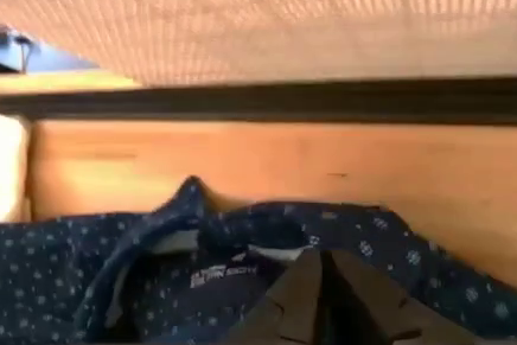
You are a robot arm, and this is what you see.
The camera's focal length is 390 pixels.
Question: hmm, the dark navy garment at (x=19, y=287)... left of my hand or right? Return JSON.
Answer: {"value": "left"}

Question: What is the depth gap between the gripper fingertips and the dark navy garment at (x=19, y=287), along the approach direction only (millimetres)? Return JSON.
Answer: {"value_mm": 138}

